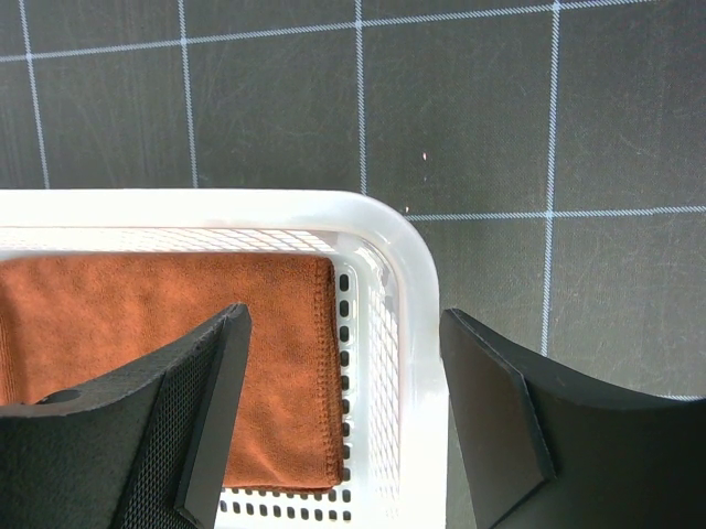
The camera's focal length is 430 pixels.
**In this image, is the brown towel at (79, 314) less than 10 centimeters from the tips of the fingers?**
no

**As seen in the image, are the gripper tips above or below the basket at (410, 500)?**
The gripper tips appear above the basket at (410, 500) in the image.

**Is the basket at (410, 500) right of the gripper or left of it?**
Right for the basket at (410, 500).

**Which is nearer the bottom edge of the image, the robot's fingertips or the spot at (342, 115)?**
The robot's fingertips are closer to the bottom edge than the spot at (342, 115).

